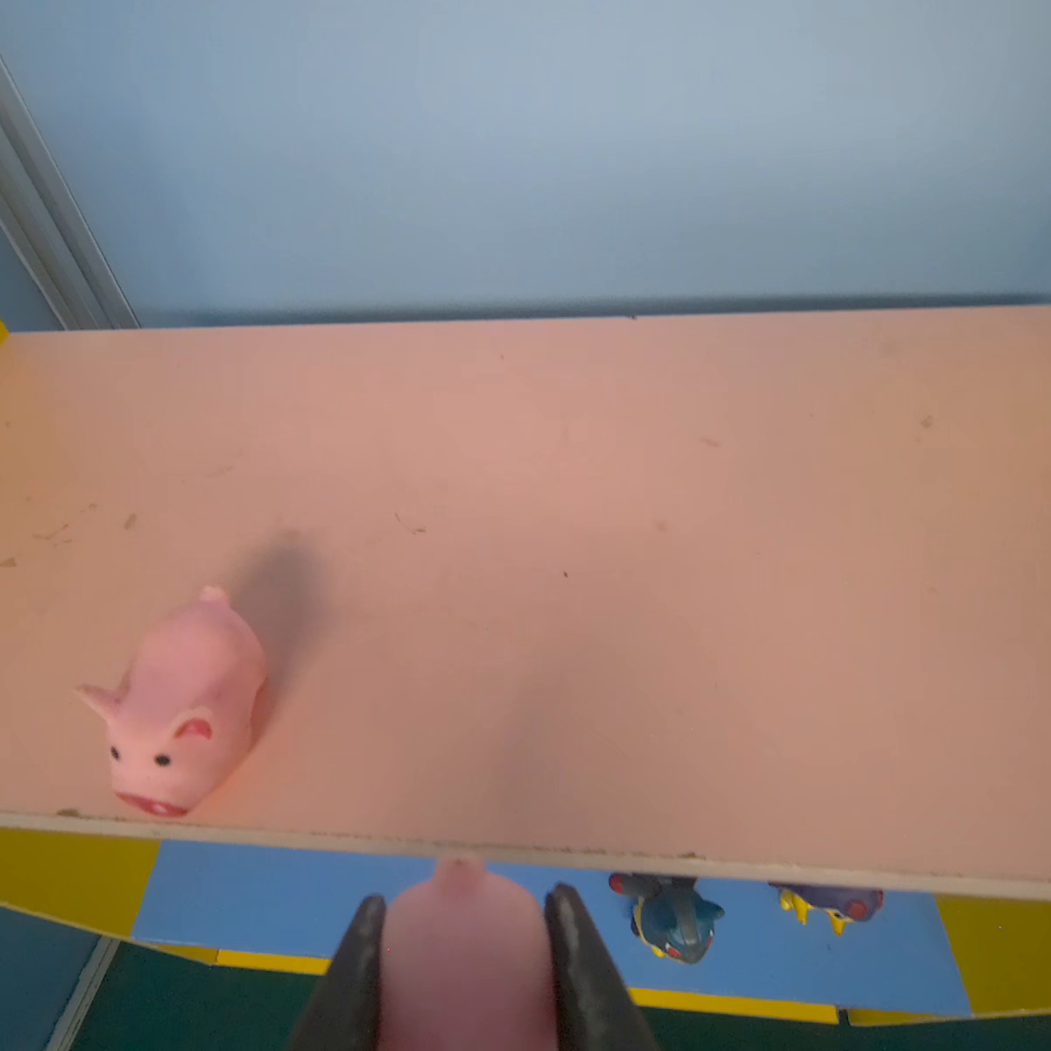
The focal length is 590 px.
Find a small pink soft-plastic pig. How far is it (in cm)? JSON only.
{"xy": [180, 706], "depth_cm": 13.1}
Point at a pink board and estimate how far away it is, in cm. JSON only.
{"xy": [776, 596], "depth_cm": 16.5}
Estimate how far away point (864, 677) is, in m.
0.150
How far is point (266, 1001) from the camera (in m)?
0.455
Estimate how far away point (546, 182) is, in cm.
31.1
